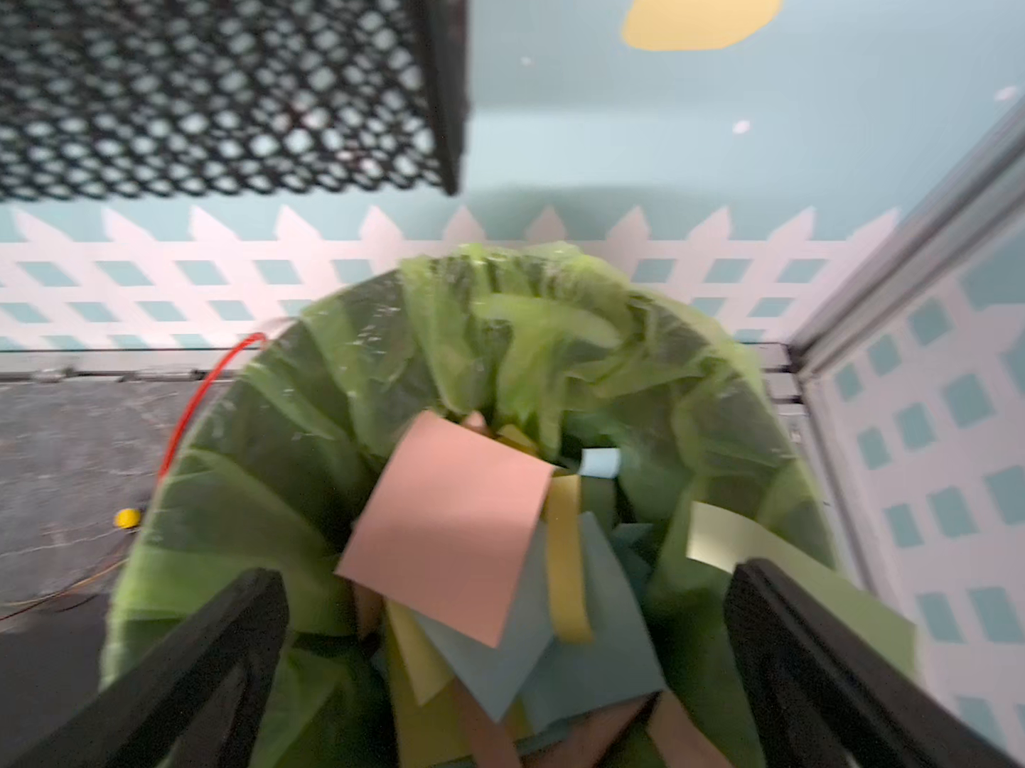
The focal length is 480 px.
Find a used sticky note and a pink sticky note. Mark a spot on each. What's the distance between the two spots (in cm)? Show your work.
Used sticky note: pixel (428, 669), depth ~ 21.0 cm
Pink sticky note: pixel (442, 533), depth ~ 21.7 cm
Difference in the image plane ~ 5.4 cm
Depth difference = 21.7 - 21.0 = 0.7 cm
Straight-line distance = sqrt(difference in the image plane**2 + depth difference**2) = sqrt(5.4**2 + 0.7**2) = 5.4 cm
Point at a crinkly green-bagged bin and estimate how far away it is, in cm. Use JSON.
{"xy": [527, 337], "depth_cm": 20.6}
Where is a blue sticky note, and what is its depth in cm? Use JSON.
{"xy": [584, 678], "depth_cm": 22.6}
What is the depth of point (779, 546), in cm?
14.4
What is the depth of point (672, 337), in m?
0.168
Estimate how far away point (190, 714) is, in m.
0.070
